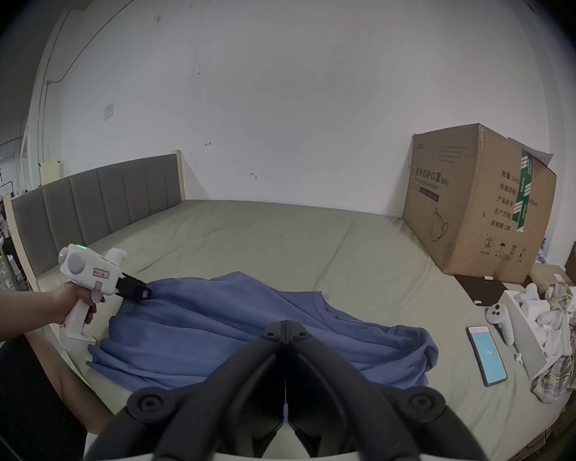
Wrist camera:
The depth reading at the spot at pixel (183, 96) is 1.071 metres.
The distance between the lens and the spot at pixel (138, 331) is 0.274 metres.
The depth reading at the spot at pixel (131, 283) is 0.330 metres.
